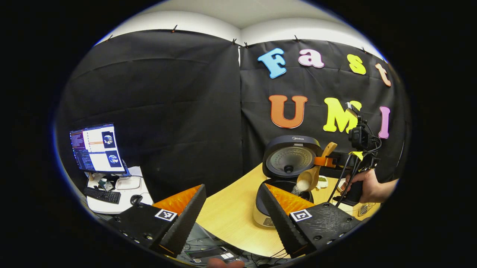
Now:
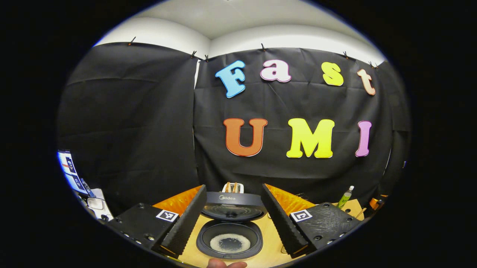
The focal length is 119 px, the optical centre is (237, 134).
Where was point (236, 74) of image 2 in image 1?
[277, 59]
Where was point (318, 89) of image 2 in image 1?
[347, 75]
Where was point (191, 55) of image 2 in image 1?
[232, 42]
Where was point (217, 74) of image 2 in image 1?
[259, 58]
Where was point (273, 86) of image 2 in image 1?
[310, 71]
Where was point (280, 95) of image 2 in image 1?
[316, 77]
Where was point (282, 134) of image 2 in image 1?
[320, 110]
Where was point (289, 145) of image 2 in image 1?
[325, 120]
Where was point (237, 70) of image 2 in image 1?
[277, 56]
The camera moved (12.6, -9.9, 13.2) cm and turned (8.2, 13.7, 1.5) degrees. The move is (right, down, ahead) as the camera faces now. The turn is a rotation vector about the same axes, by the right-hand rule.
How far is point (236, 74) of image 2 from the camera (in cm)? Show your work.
In image 1: (277, 59)
Lens distortion: too large to triangulate
Estimated depth ≈ 80.2 cm
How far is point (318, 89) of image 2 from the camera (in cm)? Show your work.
In image 1: (347, 75)
Lens distortion: too large to triangulate
Estimated depth ≈ 60.7 cm
